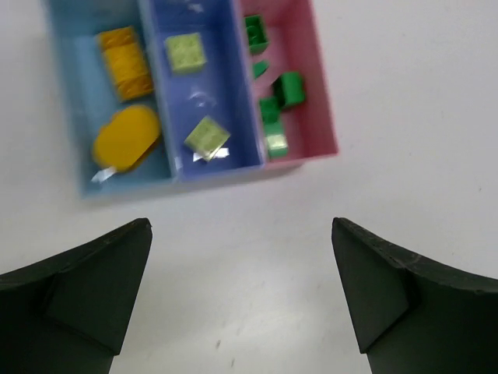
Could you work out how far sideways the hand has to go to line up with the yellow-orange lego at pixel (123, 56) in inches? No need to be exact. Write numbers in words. Left five inches
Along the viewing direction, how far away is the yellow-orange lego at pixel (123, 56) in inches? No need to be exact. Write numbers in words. Eleven inches
